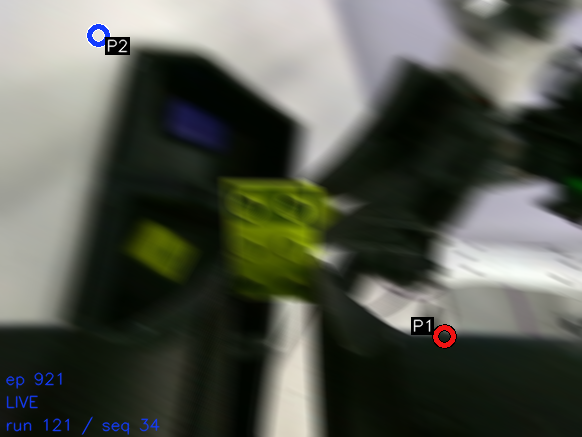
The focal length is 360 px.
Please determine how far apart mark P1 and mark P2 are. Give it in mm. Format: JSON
{"answer_mm": 363}

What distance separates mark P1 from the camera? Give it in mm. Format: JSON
{"answer_mm": 35}

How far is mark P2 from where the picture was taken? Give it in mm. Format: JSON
{"answer_mm": 301}

